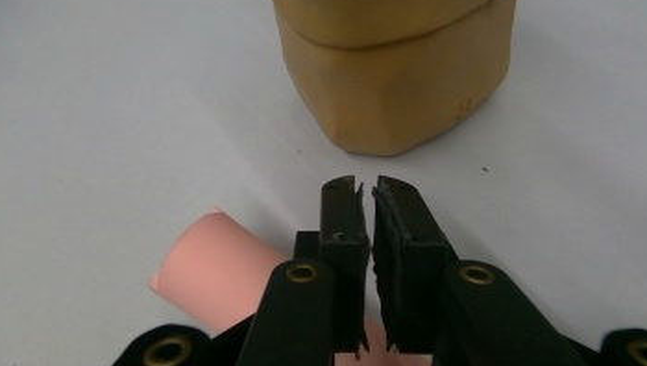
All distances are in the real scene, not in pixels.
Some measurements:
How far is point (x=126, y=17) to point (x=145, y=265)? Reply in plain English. Approximately 145 mm.
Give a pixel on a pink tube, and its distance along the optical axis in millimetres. (x=211, y=267), 110 mm
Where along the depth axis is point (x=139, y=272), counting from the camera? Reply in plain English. The camera is 149 mm from point (x=139, y=272).
